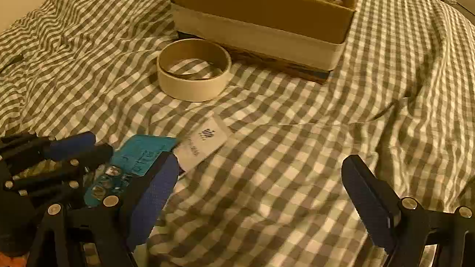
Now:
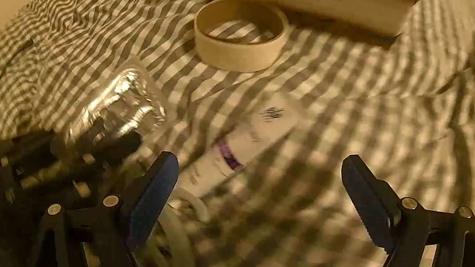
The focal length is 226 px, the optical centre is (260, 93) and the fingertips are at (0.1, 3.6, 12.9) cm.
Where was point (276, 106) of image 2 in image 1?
[209, 128]
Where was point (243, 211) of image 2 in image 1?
[183, 207]
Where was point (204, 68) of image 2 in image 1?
[163, 96]
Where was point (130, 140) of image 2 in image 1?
[105, 149]
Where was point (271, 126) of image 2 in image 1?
[206, 143]
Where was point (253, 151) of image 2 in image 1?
[193, 162]
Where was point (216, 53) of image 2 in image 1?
[172, 86]
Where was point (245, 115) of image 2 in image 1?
[188, 134]
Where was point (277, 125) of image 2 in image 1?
[210, 143]
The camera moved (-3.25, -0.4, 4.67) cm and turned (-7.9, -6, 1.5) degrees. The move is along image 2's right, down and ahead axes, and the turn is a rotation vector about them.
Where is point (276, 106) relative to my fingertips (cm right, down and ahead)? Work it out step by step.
Same point in image 1: (209, 128)
Lens distortion: small
Without the rotation = (209, 128) rotated by (7.9, 6, -1.5) degrees = (234, 97)
Parallax in x = 234 − 276 = -42 px
Pixels from centre = 234 − 260 = -26 px
Depth = (focal length × move right − pixels from centre × move ahead) / parallax = (226 × (-3.25) − (-26) × 4.67) / (-42) = (-734.5 − (-121.42)) / (-42) = -613.08 / (-42) = 14.6 cm
Right of the camera = (x − centre x) × depth / focal length = (276 − 260) × 14.6 / 226 = 1.0 cm
Down from the camera = (y − centre y) × depth / focal length = (106 − 93) × 14.6 / 226 = 0.8 cm
Offset = (right, down, depth) − fingertips = (1.0, 0.8, 14.6) − (0.1, 3.6, 12.9) = (0.9, -2.8, 1.7) cm
Between the fingers? no
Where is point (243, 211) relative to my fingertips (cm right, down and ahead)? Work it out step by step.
Same point in image 1: (183, 207)
Lens distortion: too large to triangulate
Estimated depth ≈ 12.8 cm
Right of the camera ≈ -1.1 cm
Down from the camera ≈ 7.4 cm
Offset = (right, down, depth) − fingertips = (-1.1, 7.4, 12.8) − (0.1, 3.6, 12.9) = (-1.2, 3.8, -0.1) cm
Between the fingers? no
